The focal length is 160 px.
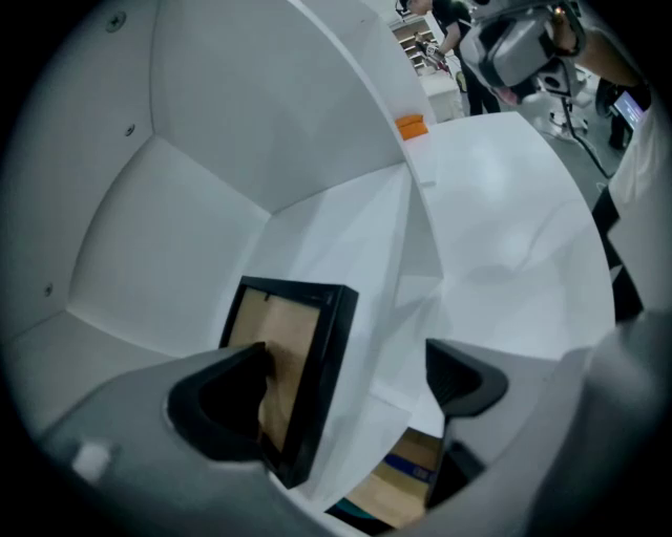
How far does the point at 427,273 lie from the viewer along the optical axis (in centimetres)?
27.2

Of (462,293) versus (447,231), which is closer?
(462,293)

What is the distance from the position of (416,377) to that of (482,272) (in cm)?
22.5

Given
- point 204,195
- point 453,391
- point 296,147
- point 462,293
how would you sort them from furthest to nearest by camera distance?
point 462,293 > point 204,195 > point 296,147 > point 453,391

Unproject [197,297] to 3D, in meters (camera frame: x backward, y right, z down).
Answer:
(-0.185, -0.207, 0.045)

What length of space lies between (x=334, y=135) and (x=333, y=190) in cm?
5.6

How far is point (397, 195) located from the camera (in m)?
0.10

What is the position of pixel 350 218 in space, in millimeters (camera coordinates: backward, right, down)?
(-117, 8, -36)

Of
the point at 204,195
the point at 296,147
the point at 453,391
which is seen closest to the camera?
the point at 453,391

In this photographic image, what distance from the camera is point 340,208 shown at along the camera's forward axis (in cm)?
13.1

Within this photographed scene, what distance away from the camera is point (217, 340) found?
202mm

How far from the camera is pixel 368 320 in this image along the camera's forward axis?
3.03 inches

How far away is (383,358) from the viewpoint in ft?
0.88

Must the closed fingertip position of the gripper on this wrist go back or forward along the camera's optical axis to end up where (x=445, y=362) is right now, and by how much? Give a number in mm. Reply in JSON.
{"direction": "back", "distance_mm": 40}

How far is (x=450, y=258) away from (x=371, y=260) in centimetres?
28.9

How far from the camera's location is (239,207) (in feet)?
0.73

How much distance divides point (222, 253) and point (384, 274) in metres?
0.24

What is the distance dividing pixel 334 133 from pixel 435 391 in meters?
0.20

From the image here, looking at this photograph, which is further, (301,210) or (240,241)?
(240,241)

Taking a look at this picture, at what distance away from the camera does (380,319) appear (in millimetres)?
75

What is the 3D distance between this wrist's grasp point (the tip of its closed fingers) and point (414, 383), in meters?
0.22

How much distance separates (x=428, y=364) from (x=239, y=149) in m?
0.26

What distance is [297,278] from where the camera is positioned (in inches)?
5.00

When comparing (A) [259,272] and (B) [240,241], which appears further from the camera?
(B) [240,241]

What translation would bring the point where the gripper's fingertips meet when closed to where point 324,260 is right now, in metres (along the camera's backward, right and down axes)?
(-0.004, -0.018, -0.058)

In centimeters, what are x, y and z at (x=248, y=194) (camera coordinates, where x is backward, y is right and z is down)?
(-21.7, -14.3, -11.4)

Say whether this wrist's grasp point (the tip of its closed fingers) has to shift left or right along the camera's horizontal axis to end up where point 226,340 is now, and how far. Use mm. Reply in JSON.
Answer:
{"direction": "left", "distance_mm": 116}
